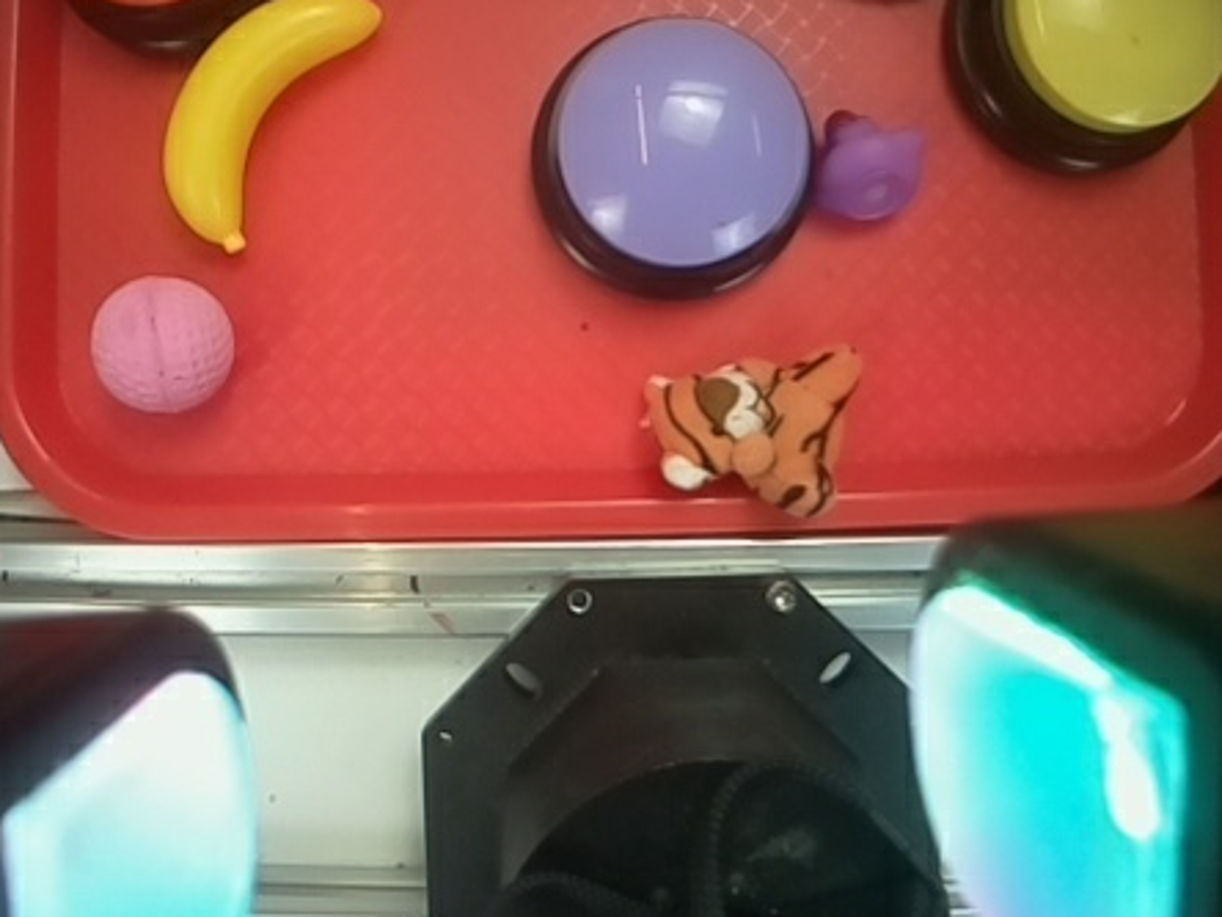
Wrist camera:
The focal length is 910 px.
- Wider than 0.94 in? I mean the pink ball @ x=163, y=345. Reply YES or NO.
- YES
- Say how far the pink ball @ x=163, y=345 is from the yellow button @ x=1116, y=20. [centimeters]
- 30.3 cm
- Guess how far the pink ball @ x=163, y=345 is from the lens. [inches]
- 10.0 in
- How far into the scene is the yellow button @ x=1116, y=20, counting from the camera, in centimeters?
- 27.5 cm
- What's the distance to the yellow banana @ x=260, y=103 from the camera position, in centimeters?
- 28.0 cm
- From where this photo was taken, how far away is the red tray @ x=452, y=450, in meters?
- 0.292 m
